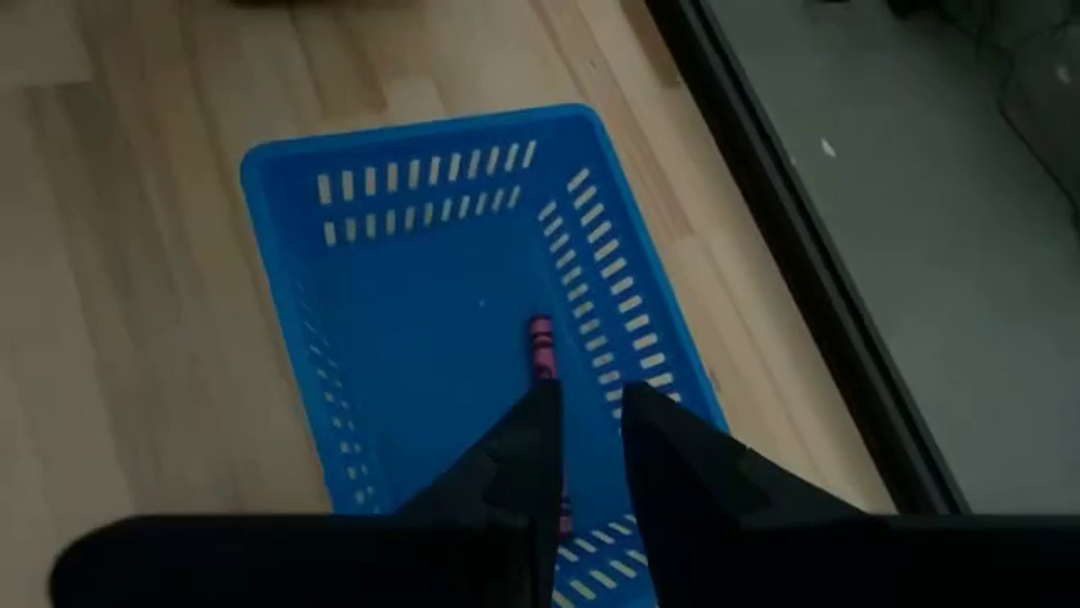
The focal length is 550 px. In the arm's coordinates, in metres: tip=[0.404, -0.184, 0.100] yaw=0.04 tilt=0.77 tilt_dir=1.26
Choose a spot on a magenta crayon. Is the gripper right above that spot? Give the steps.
Magenta crayon: at (540, 345)
Where the gripper would land: (483, 451)
Gap right in the picture ~ 0.018 m
Gap up in the picture ~ 0.038 m
Picture right, in the arm's axes = (cos(yaw), sin(yaw)) = (cos(0.04), sin(0.04)) = (0.999, 0.040)
Picture up, in the arm's axes = (-sin(yaw), cos(yaw)) = (-0.040, 0.999)
Move = gap right * picture right + gap up * picture up = 0.018 * (0.999, 0.040) + 0.038 * (-0.040, 0.999) = (0.016, 0.039) m
New position = tip + move = (0.404, -0.184) + (0.016, 0.039) = (0.420, -0.145) m
Distance to move = sqrt(0.016**2 + 0.039**2) = 0.042 m
Lined up (within 0.02 m)? 0.042 >= 0.02, so no
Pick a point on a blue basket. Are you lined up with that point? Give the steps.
Blue basket: at (422, 321)
Where the gripper would land: (483, 451)
Gap right in the picture ~ -0.026 m
Gap up in the picture ~ 0.045 m
Picture right, in the arm's axes = (cos(yaw), sin(yaw)) = (cos(0.04), sin(0.04)) = (0.999, 0.040)
Picture up, in the arm's axes = (-sin(yaw), cos(yaw)) = (-0.040, 0.999)
Move = gap right * picture right + gap up * picture up = -0.026 * (0.999, 0.040) + 0.045 * (-0.040, 0.999) = (-0.028, 0.044) m
New position = tip + move = (0.404, -0.184) + (-0.028, 0.044) = (0.376, -0.140) m
Distance to move = sqrt((-0.028)**2 + 0.044**2) = 0.052 m
Lined up (within 0.02 m)? 0.052 >= 0.02, so no
